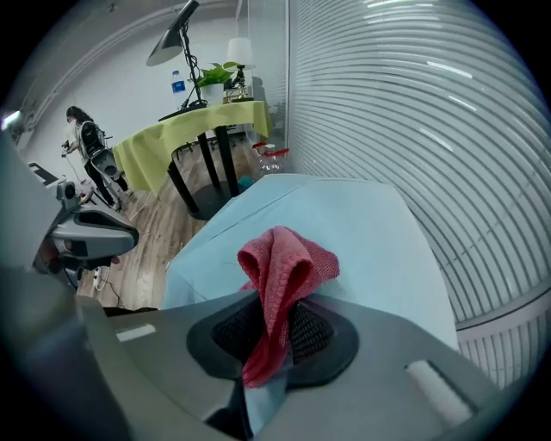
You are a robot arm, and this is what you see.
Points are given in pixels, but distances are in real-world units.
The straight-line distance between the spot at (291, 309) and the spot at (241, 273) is one hundred six millimetres.
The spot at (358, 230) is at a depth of one hundred forty-eight millimetres.
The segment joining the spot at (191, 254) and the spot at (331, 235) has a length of two hundred seventy-nine millimetres.
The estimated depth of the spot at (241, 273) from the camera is one hundred sixty-seven millimetres.
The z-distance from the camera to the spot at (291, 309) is seventy-eight millimetres.
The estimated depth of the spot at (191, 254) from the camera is two hundred fifty-four millimetres.
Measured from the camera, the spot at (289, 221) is one hundred eighty-seven millimetres away.
